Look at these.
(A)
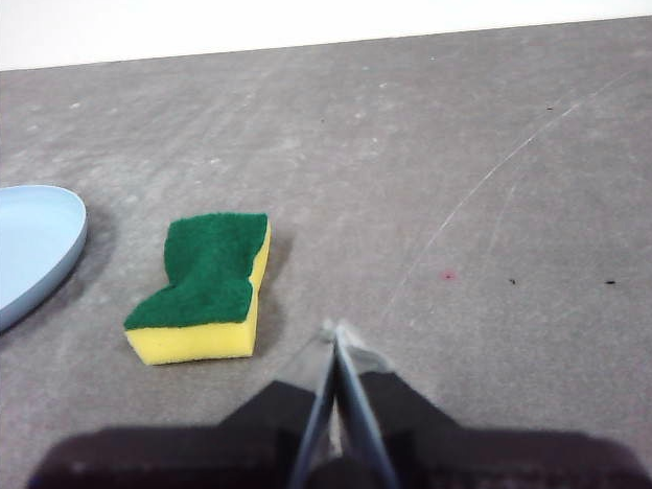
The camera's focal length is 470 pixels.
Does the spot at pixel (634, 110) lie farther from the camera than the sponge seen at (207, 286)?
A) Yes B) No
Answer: A
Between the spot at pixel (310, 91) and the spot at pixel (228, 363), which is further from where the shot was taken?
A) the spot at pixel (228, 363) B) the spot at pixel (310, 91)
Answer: B
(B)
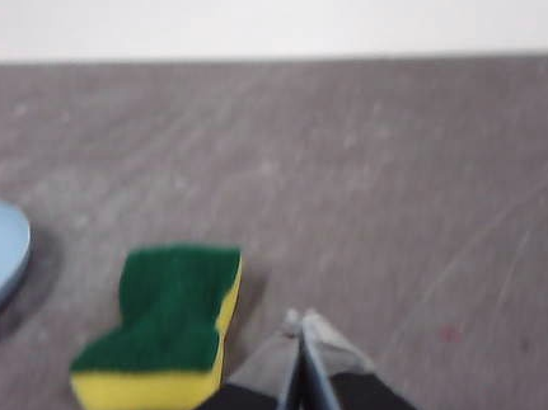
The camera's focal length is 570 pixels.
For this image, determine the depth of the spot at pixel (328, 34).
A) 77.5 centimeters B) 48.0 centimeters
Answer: A
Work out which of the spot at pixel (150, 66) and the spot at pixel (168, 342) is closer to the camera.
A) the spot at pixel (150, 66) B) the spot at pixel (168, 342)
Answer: B
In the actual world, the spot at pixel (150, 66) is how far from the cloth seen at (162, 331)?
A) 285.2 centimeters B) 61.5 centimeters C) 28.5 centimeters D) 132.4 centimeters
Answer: B
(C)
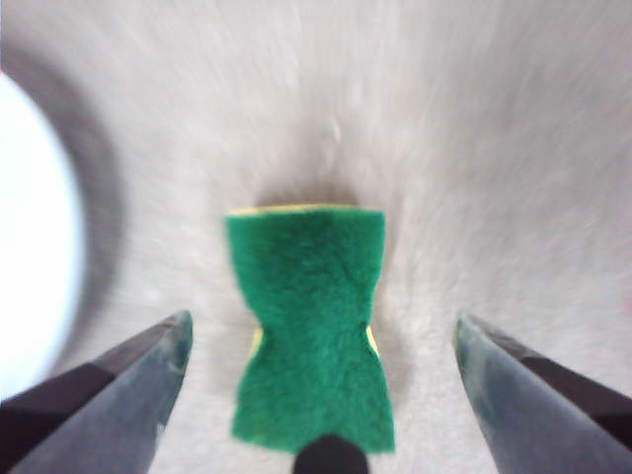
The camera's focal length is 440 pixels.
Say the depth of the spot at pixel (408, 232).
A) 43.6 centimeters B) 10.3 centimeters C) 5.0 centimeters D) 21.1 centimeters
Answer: D
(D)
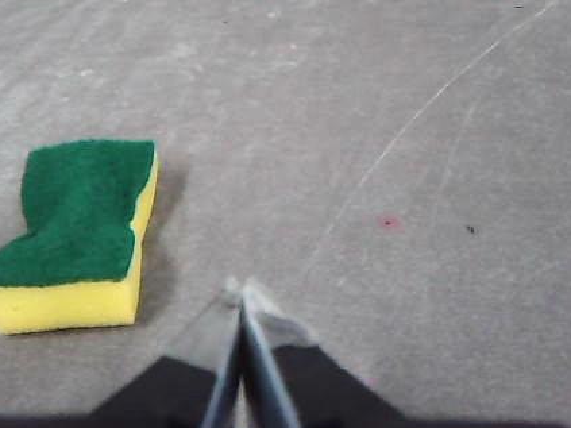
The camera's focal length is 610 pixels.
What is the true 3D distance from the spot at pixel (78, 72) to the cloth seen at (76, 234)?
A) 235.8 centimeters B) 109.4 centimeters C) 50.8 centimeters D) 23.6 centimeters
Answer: D
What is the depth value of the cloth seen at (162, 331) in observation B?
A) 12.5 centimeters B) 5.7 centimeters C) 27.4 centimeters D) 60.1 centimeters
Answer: C
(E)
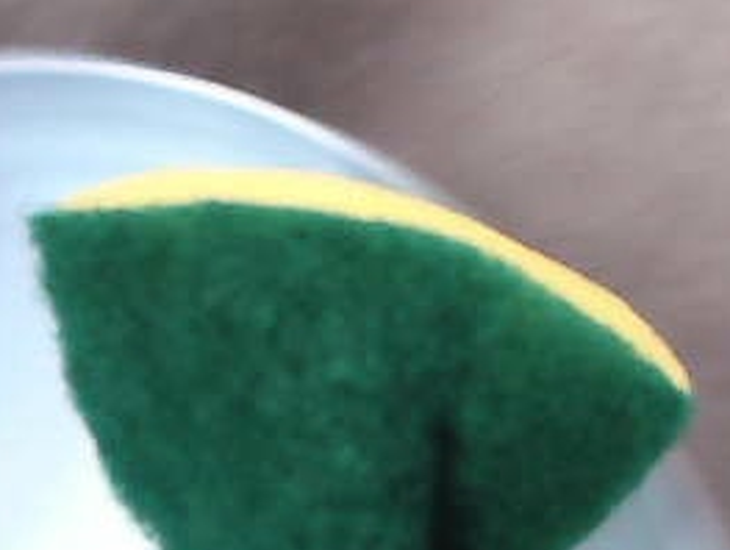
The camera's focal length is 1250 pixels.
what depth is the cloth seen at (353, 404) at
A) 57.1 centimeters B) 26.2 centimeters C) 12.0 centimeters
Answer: C
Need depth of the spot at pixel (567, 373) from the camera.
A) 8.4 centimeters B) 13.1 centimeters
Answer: B
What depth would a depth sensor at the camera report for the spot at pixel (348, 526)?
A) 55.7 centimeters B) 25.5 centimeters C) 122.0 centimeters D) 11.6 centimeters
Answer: D
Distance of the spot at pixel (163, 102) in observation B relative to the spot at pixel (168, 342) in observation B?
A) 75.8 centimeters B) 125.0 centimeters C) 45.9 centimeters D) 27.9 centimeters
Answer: C
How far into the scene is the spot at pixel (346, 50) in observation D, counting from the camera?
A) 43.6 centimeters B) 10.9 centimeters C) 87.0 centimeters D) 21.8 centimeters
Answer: A
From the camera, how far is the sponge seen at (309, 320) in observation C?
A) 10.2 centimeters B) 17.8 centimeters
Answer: B
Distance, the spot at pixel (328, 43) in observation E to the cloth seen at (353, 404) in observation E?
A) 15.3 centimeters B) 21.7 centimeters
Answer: B
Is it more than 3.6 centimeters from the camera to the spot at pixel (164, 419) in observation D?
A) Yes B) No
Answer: A
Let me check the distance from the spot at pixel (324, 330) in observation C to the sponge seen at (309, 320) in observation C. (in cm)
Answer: 0.7 centimeters
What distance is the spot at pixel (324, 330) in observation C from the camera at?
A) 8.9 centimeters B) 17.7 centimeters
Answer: B
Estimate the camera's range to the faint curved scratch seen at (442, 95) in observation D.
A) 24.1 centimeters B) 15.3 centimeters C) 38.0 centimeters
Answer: C
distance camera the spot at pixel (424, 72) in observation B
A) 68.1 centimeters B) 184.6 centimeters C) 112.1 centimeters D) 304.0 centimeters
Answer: A
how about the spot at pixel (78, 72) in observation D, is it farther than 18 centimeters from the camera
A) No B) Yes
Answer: B
